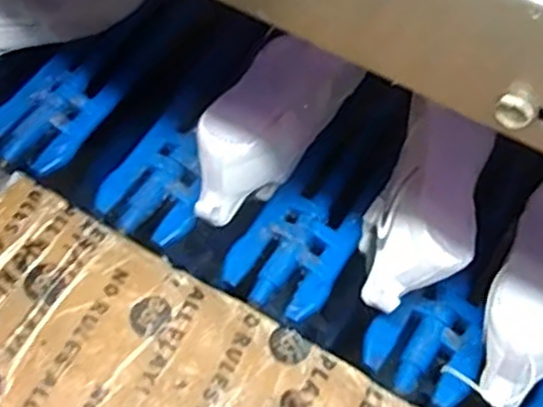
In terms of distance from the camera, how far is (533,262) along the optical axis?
1.891 feet

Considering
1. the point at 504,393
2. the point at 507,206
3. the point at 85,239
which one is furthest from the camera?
the point at 507,206

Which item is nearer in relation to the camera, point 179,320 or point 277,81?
point 179,320

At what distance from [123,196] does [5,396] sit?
20.9 centimetres

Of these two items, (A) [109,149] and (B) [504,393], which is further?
(A) [109,149]

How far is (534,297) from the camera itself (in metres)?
0.546

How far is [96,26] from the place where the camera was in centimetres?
75.9

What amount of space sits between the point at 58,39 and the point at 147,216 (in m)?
0.224

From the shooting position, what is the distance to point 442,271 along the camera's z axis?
565mm

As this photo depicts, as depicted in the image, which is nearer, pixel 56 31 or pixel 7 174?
pixel 7 174

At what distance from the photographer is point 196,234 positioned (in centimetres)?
83.5

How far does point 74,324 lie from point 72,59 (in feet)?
0.988

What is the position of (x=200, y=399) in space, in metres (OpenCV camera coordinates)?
(-0.054, 0.149, 0.558)

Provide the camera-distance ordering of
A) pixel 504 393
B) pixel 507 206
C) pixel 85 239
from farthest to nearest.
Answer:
1. pixel 507 206
2. pixel 85 239
3. pixel 504 393

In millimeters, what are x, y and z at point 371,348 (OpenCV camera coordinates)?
(85, 123, 624)

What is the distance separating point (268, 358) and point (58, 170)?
0.289m

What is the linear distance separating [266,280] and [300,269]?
0.106ft

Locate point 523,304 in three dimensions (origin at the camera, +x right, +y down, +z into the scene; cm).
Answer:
(18.7, 7.5, 54.2)

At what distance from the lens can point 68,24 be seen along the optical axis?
748 mm

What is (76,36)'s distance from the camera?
0.759 m

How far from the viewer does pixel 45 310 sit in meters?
0.595

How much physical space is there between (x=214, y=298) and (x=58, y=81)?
11.93 inches

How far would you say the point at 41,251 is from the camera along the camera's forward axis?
0.622 m
